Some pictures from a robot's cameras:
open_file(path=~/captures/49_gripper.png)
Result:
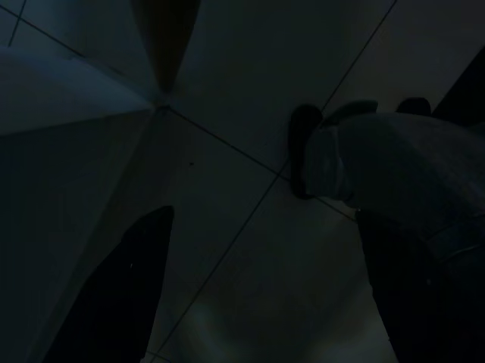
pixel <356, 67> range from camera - 55.7 centimeters
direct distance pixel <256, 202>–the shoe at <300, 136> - 16.1 centimeters
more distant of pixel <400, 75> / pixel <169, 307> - pixel <169, 307>
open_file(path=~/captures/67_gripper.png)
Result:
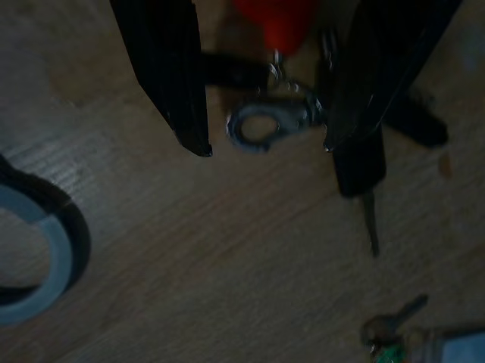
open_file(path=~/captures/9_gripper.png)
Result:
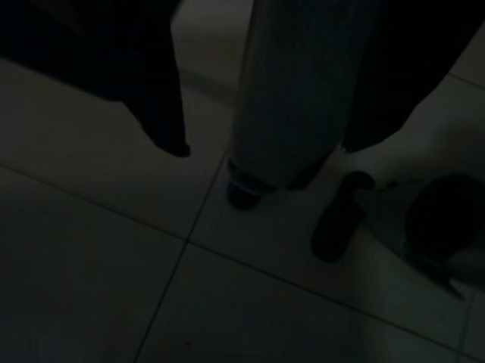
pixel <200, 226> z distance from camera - 52.2 centimeters
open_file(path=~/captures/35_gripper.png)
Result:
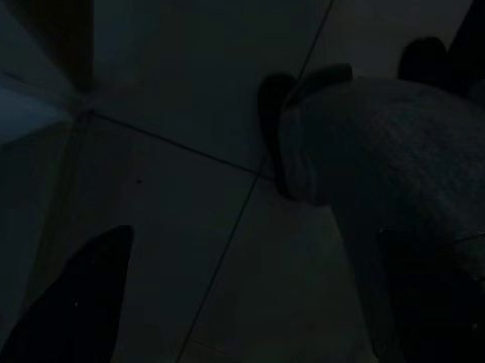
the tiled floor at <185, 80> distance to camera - 56.5 centimeters
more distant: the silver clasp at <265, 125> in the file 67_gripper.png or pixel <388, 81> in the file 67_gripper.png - the silver clasp at <265, 125> in the file 67_gripper.png
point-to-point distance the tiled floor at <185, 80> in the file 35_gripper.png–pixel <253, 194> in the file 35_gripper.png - 19.2 centimeters
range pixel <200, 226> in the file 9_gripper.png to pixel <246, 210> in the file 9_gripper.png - 8.4 centimeters
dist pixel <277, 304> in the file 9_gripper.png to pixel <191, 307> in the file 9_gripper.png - 14.2 centimeters
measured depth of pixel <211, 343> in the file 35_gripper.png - 67.3 centimeters
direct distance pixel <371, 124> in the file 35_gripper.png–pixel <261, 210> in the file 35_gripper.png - 44.5 centimeters
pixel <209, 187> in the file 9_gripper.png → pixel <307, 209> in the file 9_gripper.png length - 17.6 centimeters
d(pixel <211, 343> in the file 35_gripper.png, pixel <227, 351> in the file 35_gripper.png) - 3.3 centimeters
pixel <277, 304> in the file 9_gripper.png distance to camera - 49.9 centimeters
